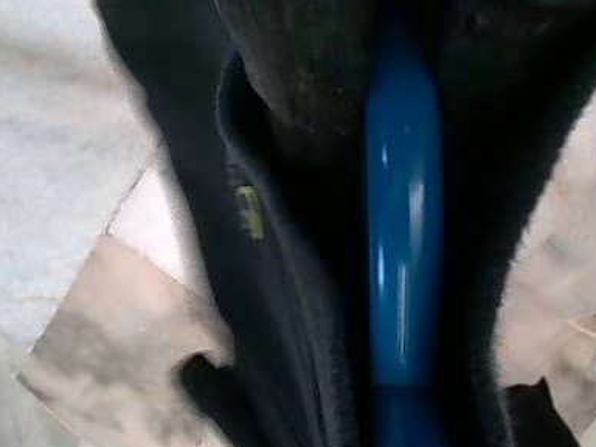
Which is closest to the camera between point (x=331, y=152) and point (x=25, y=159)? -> point (x=331, y=152)
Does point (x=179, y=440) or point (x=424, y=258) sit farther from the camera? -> point (x=179, y=440)
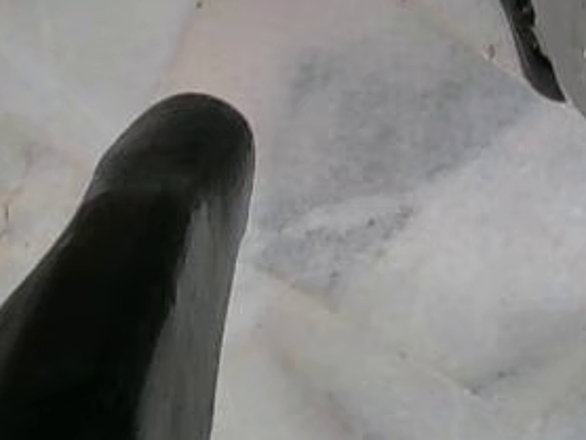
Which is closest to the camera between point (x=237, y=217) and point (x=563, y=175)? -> point (x=237, y=217)
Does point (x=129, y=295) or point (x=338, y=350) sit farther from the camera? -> point (x=338, y=350)
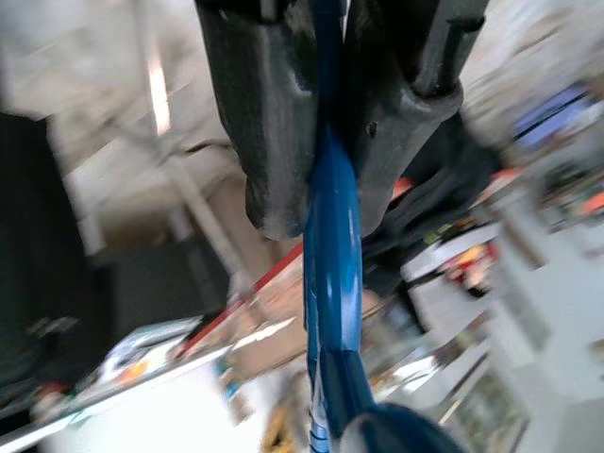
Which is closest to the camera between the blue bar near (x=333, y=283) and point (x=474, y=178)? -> blue bar near (x=333, y=283)
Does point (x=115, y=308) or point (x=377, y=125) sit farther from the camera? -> point (x=115, y=308)
